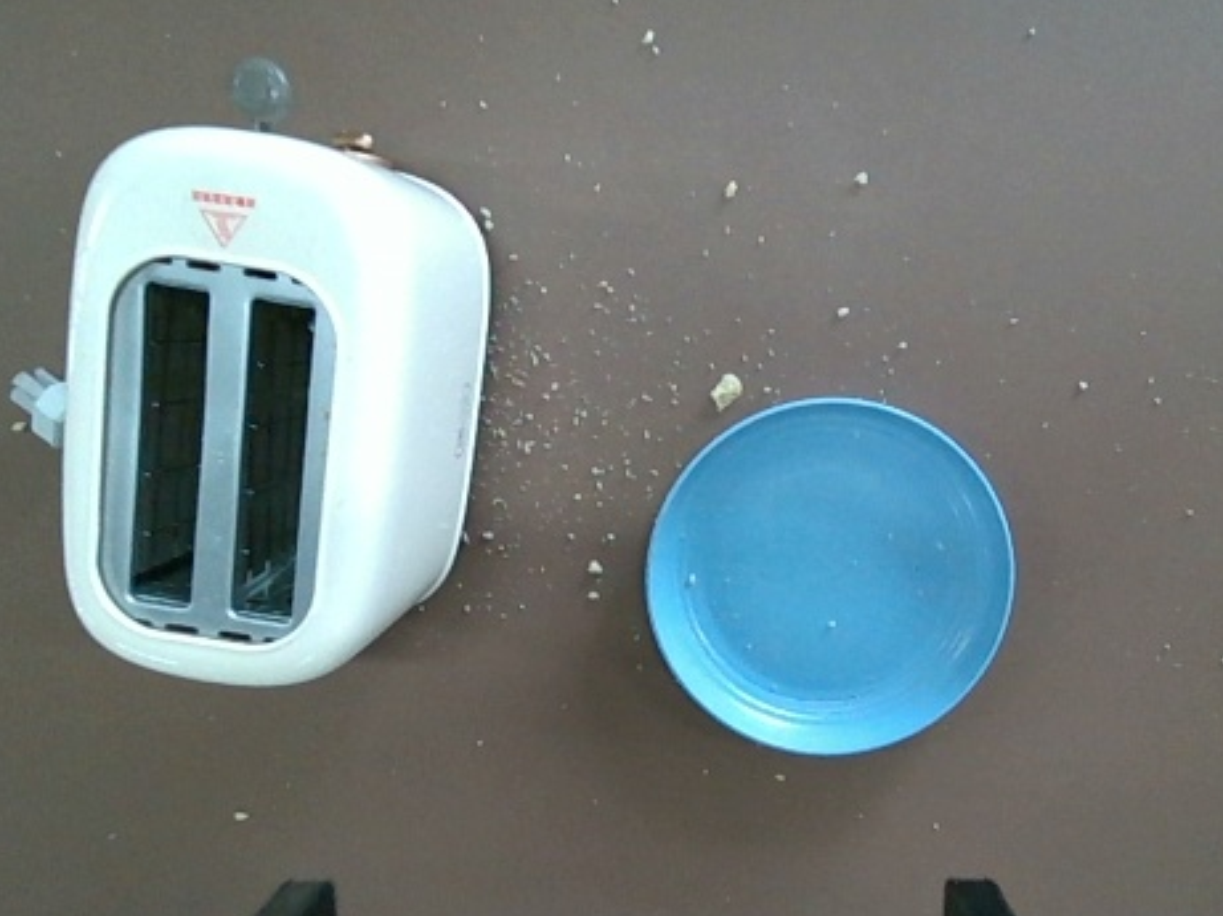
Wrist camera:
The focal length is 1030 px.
Prompt: If the blue plate located at (834, 542) is the target, which direction of camera turn would worsen the aim, right or left? Answer in JSON.
Response: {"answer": "left"}

Prompt: Pulling the white toaster toward the side edge of the photo it's farthest from: right or left? Answer in JSON.
Response: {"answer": "right"}

Prompt: Is the claim 'the blue plate located at (834, 542) is not on the right side of the photo' correct? Answer in JSON.
Response: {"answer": "no"}

Prompt: Does the white toaster fall inside the right half of the frame? Answer in JSON.
Response: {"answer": "no"}

